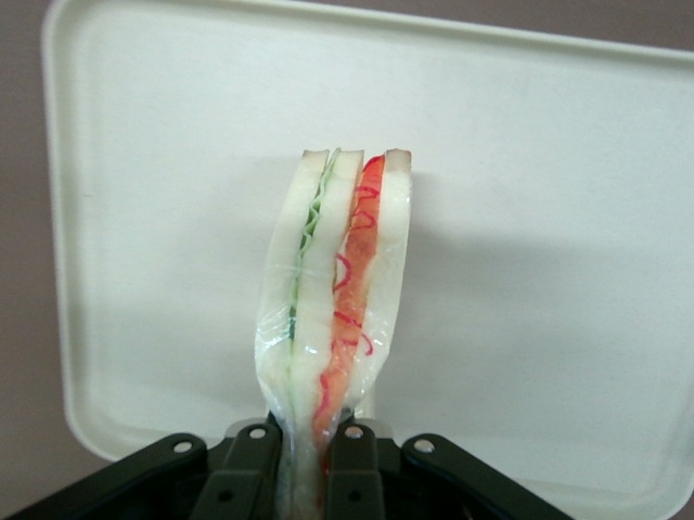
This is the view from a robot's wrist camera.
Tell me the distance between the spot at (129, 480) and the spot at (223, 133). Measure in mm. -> about 171 mm
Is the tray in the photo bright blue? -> No, the tray is white.
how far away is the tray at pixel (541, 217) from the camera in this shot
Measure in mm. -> about 223 mm
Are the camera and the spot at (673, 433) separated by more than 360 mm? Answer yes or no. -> no
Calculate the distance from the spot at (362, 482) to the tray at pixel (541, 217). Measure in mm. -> about 181 mm
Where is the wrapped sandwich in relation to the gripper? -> The wrapped sandwich is between the black jaws of the gripper.
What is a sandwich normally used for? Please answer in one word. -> Eating
